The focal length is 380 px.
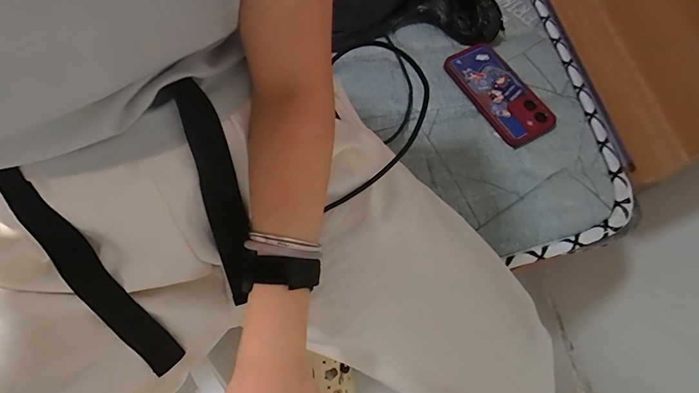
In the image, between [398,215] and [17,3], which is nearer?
[17,3]

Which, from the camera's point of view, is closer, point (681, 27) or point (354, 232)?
point (354, 232)

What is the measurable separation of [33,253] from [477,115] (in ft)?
1.67

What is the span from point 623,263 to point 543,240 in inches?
13.04

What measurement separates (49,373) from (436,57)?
1.884ft

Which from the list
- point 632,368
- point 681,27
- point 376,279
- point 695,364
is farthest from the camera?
point 632,368

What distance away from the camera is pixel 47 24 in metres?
0.23

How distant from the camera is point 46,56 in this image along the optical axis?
0.766 ft

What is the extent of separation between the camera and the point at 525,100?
20.63 inches

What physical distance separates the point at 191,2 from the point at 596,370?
0.93 meters

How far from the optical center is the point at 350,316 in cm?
36.6

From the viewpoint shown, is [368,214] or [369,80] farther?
[369,80]

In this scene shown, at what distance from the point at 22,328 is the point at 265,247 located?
225 millimetres

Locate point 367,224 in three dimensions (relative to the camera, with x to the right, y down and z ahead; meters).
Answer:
(0.018, 0.027, 0.359)

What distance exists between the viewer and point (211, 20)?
0.707 ft

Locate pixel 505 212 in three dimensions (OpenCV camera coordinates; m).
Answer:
(0.197, 0.021, 0.476)

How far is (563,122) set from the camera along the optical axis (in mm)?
519

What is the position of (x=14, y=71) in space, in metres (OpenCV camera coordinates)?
(-0.205, -0.077, 0.230)

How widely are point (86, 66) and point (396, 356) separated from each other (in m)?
0.35

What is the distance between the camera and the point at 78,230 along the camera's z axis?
303mm

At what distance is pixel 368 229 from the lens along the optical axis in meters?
0.36

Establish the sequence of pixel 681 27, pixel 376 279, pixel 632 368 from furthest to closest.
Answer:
pixel 632 368, pixel 681 27, pixel 376 279

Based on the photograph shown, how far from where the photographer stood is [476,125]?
1.692 ft
